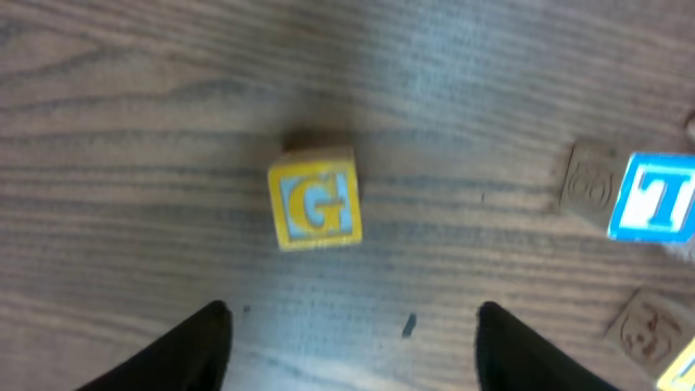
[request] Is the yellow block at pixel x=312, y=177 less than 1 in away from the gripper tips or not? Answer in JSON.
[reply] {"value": false}
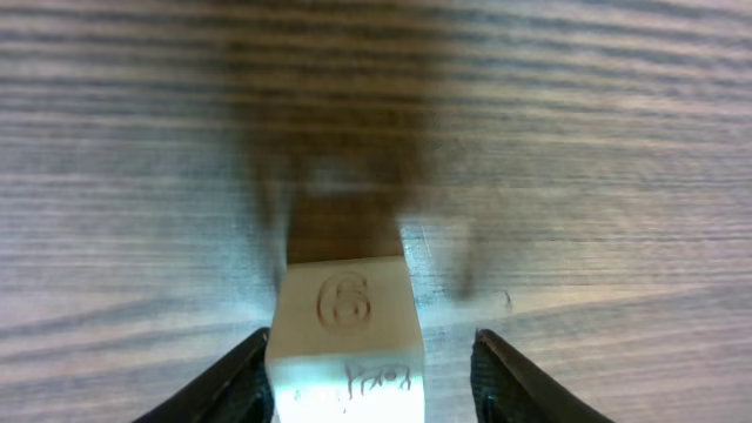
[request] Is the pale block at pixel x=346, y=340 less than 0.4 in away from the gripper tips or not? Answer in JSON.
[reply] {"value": false}
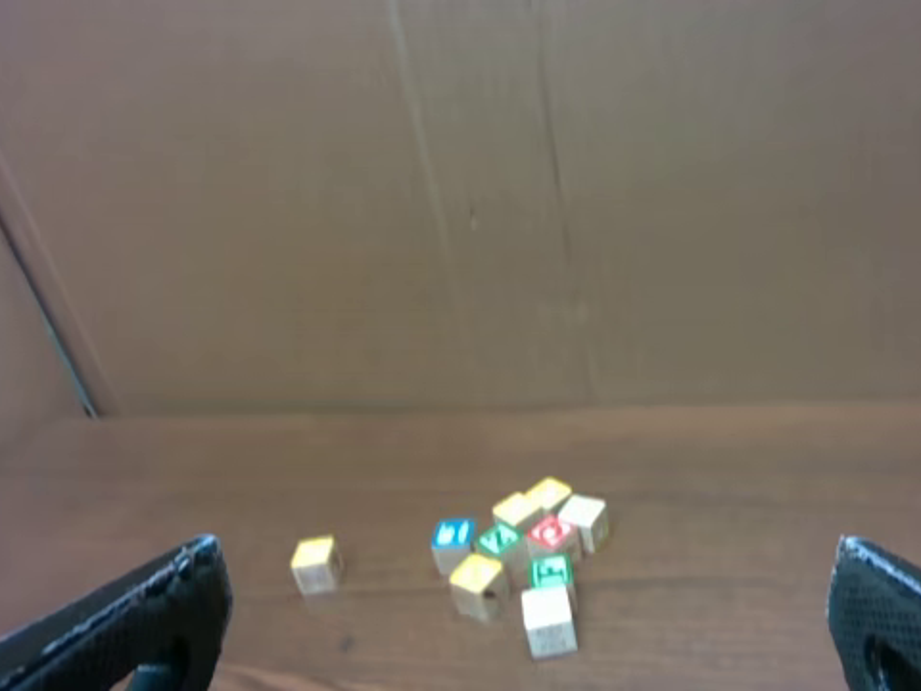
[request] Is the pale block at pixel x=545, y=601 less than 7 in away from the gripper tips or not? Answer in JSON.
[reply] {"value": false}
